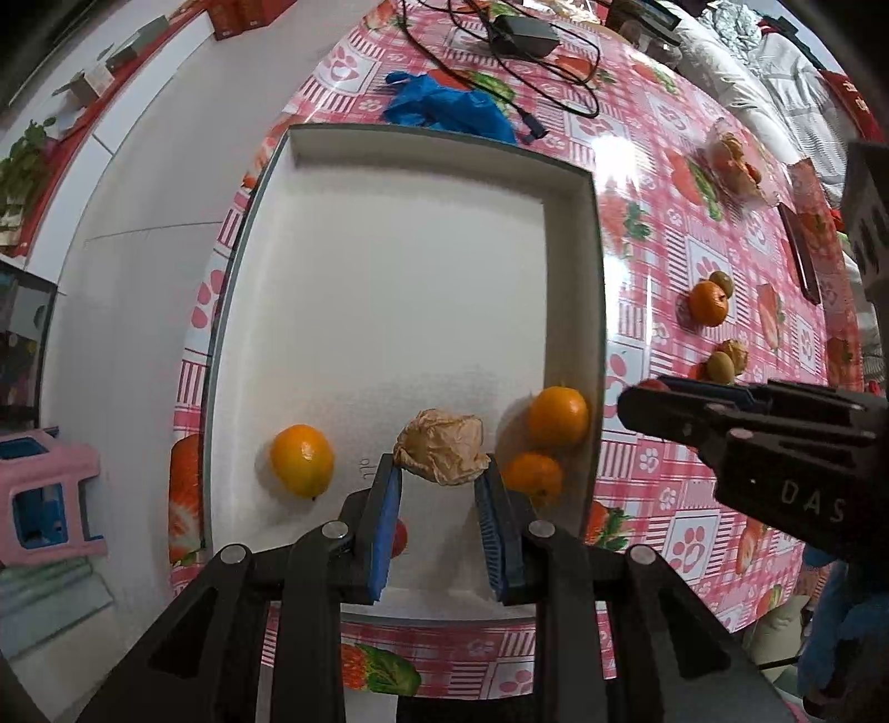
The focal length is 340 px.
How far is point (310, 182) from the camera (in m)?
0.200
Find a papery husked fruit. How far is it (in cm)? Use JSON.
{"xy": [439, 445], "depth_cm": 10.6}
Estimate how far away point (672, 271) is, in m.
0.228
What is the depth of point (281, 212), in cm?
19.5
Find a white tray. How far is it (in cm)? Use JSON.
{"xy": [573, 267], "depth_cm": 21.1}
